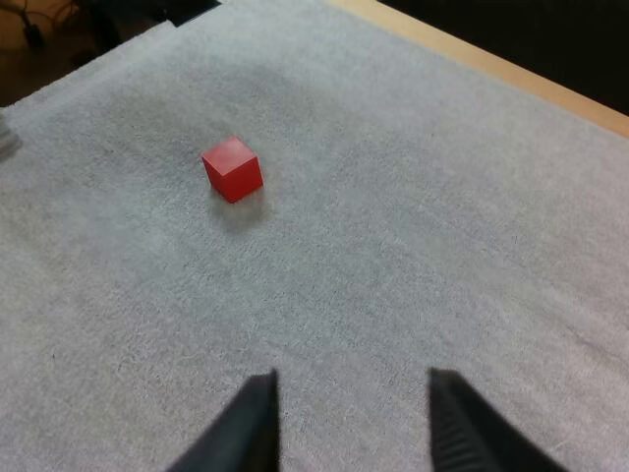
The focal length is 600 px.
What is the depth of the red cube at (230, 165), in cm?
55.8
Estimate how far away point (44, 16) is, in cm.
221.7
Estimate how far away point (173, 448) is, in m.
0.433
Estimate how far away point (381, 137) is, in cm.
62.5
